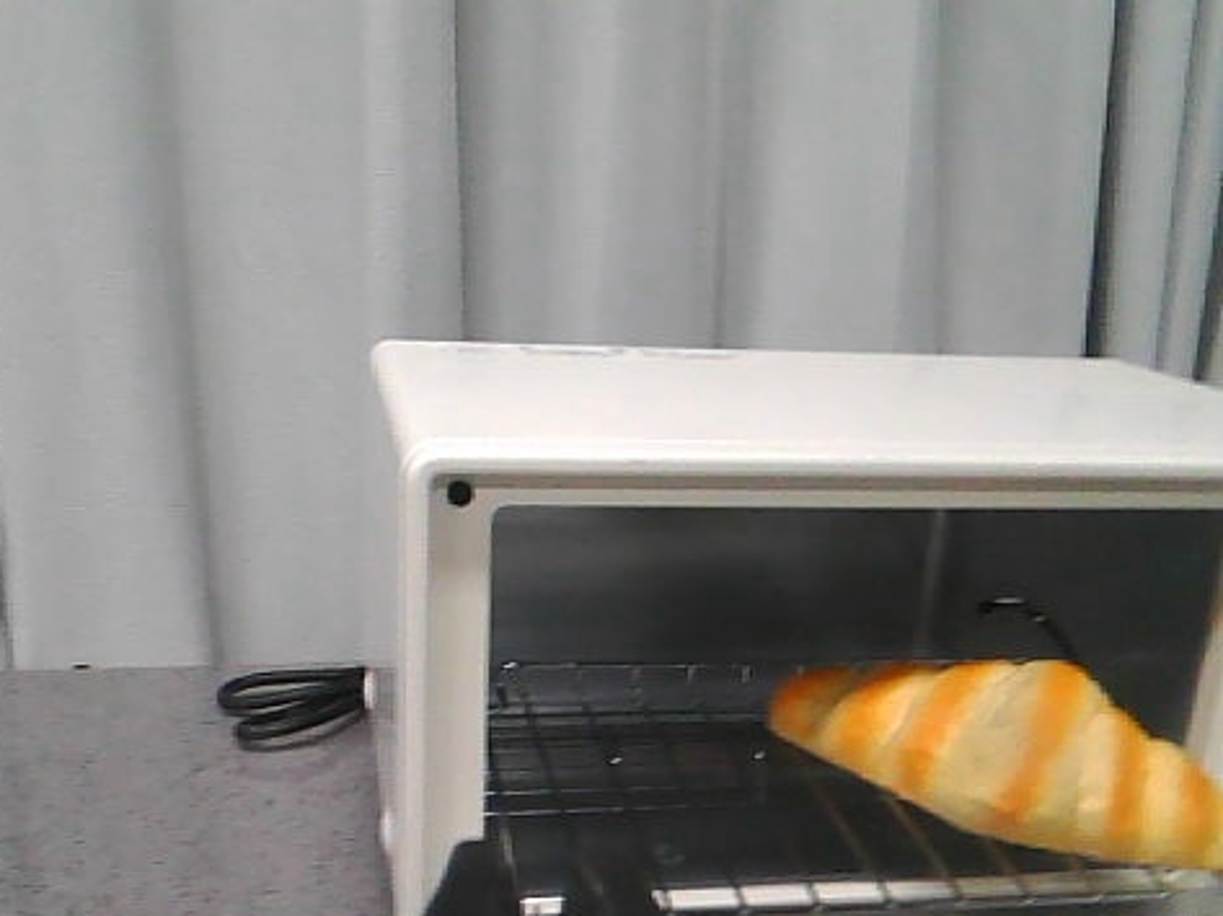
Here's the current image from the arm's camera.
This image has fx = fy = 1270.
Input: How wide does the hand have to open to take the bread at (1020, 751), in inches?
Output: 2.4 in
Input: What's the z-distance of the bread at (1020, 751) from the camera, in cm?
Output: 40.7 cm
